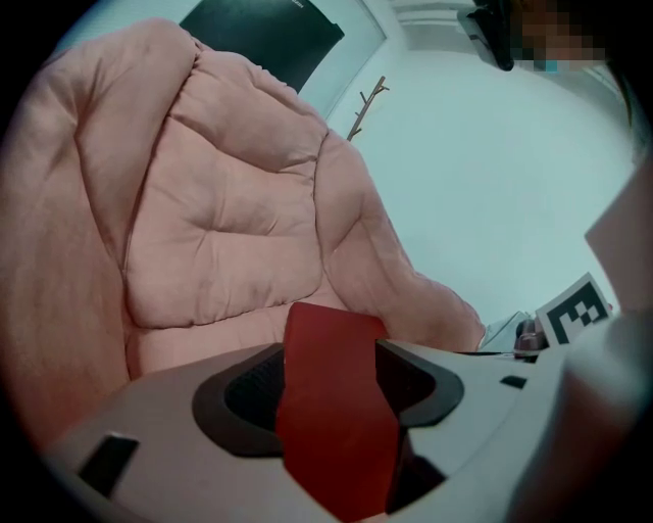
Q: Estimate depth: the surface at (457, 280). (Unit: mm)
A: That's 693 millimeters.
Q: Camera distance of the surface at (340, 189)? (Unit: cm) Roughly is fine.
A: Approximately 36 centimeters.
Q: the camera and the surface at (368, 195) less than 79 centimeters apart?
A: yep
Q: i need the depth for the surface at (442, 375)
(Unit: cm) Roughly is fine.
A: It's roughly 5 centimeters from the lens.
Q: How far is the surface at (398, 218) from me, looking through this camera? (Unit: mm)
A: Close to 896 millimeters.
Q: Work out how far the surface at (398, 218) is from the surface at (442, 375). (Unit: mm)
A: Best guess: 987 millimeters.
